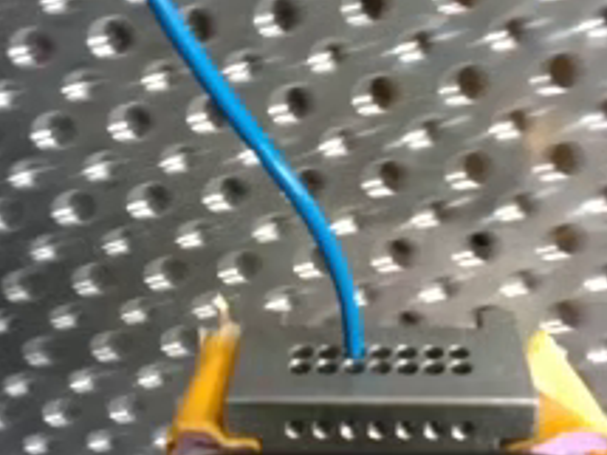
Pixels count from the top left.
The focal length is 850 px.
> Work out how much farther the point at (221, 66) lies from the camera than the point at (410, 405) does. Answer in a sentence.
The camera's distance to the point at (221, 66) is greater than its distance to the point at (410, 405) by 8.3 centimeters.
> From this vantage point, how far off is the point at (196, 176)? Answer in a sentence.
The distance between the lens and the point at (196, 176) is 21.1 centimeters.
> What is the distance between the camera and the point at (393, 162)? Answer in a sentence.
The point at (393, 162) lies at roughly 20.0 centimeters from the camera.
> Say the depth of the point at (170, 309). Answer in a sentence.
The distance from the camera to the point at (170, 309) is 22.7 centimeters.
> Please tell me the depth of the point at (35, 244) as seen from the camera. Answer in a sentence.
The camera's distance to the point at (35, 244) comes out to 22.7 centimeters.
> Let me know whether the point at (32, 326) is farther from the camera than 43 centimeters. Return a boolean.
False
> How much is the distance from the point at (32, 326) to the point at (170, 309)? Answer in a sentence.
The distance of the point at (32, 326) from the point at (170, 309) is about 4.0 centimeters.
> Based on this photo, what's the distance between the point at (35, 244) and the point at (393, 162)? Answer in a sentence.
The distance from the point at (35, 244) to the point at (393, 162) is 9.7 centimeters.
